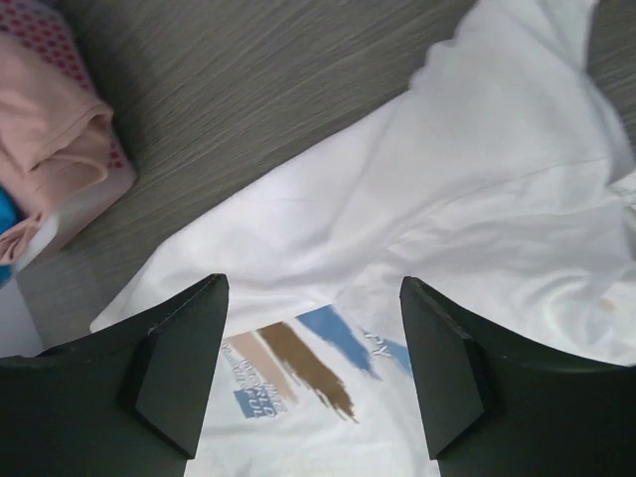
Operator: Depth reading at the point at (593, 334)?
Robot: 214 millimeters
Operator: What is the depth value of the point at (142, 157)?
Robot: 386 millimeters
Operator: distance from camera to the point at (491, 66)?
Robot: 206 millimeters
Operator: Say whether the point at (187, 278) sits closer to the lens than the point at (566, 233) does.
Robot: No
